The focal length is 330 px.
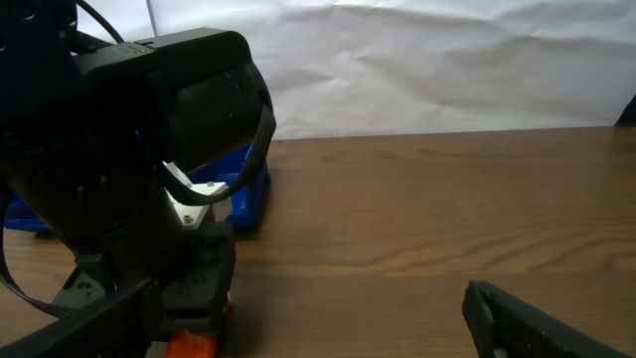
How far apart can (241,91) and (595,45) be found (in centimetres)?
61.6

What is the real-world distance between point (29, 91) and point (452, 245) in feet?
1.16

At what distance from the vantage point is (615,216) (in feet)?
1.23

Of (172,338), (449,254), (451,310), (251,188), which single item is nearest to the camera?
(172,338)

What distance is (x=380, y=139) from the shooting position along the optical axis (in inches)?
23.13

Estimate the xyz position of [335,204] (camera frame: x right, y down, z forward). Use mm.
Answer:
(25, 29, 425)

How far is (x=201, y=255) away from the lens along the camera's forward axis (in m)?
0.21

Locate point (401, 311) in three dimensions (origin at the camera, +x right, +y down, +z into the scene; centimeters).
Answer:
(7.4, 11.2, 28.0)

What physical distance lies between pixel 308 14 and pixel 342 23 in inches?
2.11

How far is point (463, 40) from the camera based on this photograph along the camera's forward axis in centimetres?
51.3

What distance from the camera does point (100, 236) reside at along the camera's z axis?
0.16m

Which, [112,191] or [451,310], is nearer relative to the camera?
[112,191]

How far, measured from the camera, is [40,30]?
11.7 cm

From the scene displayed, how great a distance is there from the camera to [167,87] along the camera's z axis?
0.482 feet

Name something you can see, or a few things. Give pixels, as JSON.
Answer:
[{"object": "blue tray", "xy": [243, 194]}]

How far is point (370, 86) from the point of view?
1.812 ft

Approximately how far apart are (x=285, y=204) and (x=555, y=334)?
14.85 inches

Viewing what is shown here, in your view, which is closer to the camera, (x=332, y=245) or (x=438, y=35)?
(x=332, y=245)
